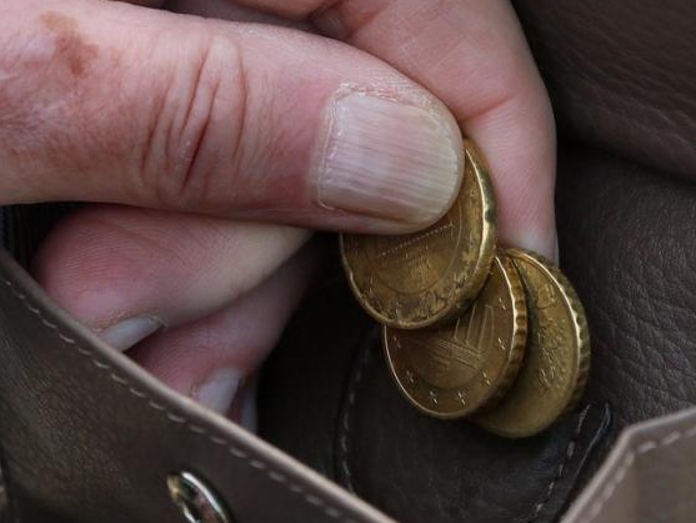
length estimate for the gold coin near x=544, y=352	0.8 inches
